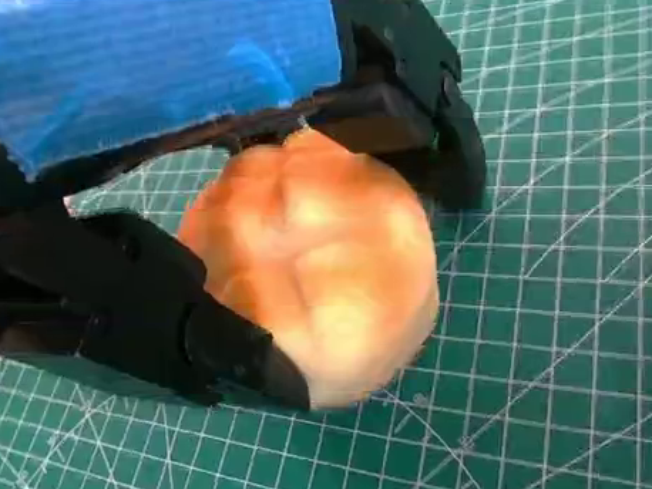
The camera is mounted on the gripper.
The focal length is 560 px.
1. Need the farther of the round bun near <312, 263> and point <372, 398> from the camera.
point <372, 398>
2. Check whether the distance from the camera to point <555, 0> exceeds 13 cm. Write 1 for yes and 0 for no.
1
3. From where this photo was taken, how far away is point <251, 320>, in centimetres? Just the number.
12.4
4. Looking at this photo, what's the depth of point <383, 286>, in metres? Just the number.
0.126
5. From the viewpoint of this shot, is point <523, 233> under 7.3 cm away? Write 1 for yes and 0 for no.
0
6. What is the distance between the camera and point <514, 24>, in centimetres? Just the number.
19.4
